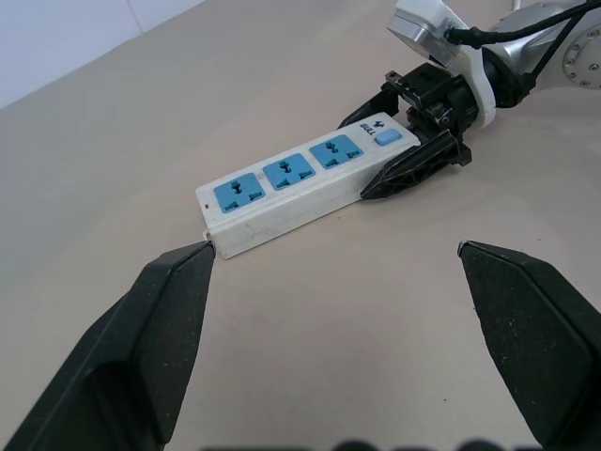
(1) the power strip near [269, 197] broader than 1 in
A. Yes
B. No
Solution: A
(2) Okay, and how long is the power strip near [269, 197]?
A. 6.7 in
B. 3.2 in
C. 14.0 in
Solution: A
